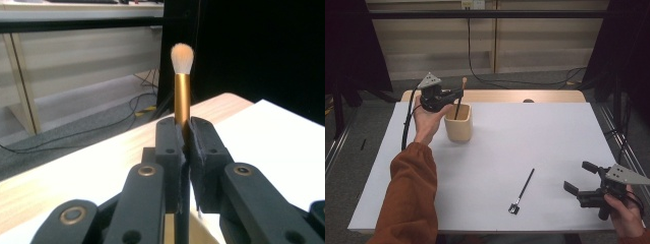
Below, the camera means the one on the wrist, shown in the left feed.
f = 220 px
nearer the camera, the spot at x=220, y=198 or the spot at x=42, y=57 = spot at x=220, y=198
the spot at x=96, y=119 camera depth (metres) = 1.7
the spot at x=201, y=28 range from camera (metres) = 1.3
